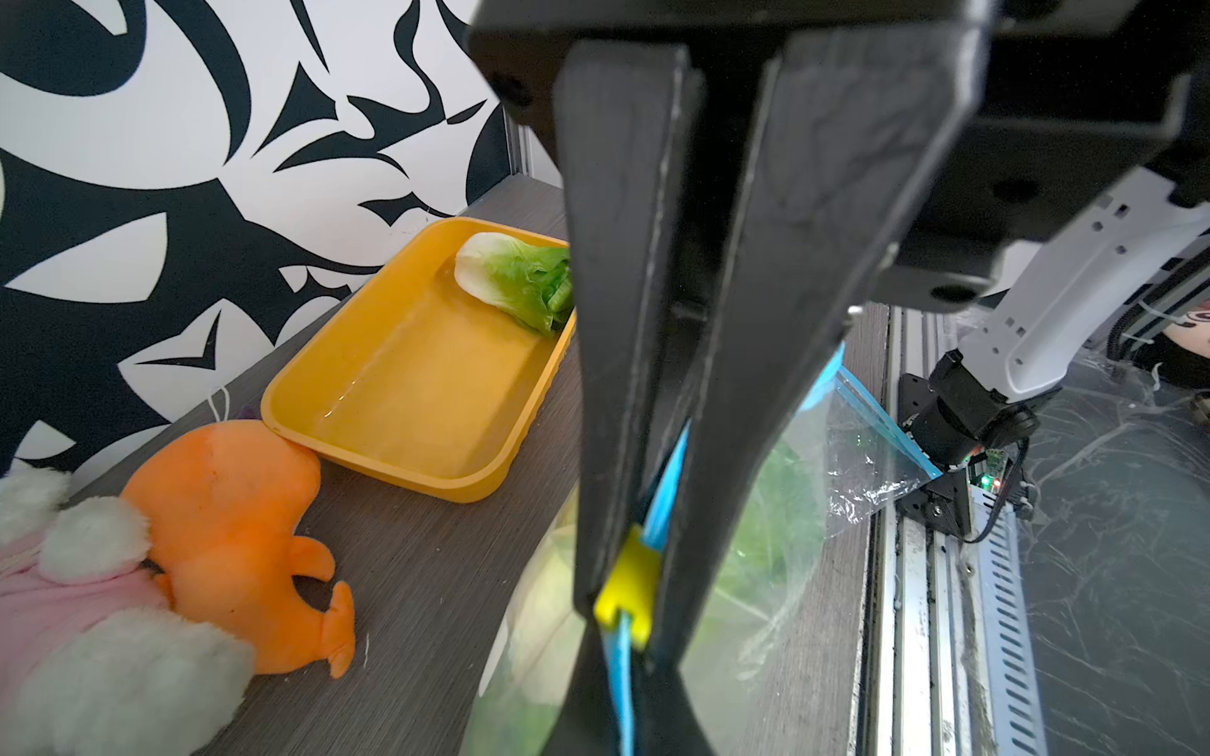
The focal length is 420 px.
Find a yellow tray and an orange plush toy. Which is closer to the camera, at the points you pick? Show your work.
Yellow tray: pixel (413, 387), depth ≈ 49.1 cm
Orange plush toy: pixel (224, 492), depth ≈ 31.7 cm
Depths: 31.7 < 49.1
Closer to the camera: orange plush toy
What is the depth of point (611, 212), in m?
0.06
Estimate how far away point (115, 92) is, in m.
0.35
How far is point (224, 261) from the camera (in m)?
0.45
